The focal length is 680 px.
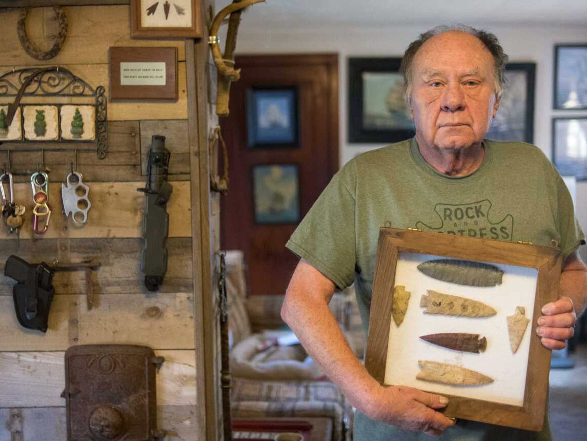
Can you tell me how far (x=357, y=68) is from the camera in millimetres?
5692

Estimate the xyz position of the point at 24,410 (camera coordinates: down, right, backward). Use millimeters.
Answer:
(519, -736, -1892)

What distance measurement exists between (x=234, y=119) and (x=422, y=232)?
182 inches

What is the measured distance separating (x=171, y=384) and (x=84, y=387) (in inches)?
9.0

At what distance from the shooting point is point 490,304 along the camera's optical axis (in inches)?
52.3

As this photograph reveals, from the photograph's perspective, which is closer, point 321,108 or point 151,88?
point 151,88

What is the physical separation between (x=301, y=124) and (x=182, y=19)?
4055mm

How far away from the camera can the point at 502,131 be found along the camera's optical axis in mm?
5670

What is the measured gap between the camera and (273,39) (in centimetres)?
571

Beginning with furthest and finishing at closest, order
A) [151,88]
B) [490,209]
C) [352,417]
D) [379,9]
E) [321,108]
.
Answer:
[321,108] → [379,9] → [352,417] → [151,88] → [490,209]

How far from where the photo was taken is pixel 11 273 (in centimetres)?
180

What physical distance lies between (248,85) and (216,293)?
4.03 metres

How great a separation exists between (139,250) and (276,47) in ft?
13.7

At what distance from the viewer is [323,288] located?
4.47 ft

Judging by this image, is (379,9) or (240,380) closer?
(240,380)

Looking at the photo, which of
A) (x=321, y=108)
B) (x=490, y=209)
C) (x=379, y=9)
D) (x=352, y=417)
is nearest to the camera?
(x=490, y=209)

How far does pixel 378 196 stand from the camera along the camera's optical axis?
4.59 ft

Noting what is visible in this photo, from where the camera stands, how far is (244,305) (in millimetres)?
4383

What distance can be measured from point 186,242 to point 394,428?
75 centimetres

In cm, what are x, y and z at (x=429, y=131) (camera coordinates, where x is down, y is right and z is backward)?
(-18, 27, -137)

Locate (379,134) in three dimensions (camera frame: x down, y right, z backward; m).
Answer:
(-0.72, 0.73, -5.75)

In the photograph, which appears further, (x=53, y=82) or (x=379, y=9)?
(x=379, y=9)

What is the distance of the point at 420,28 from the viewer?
18.5 feet
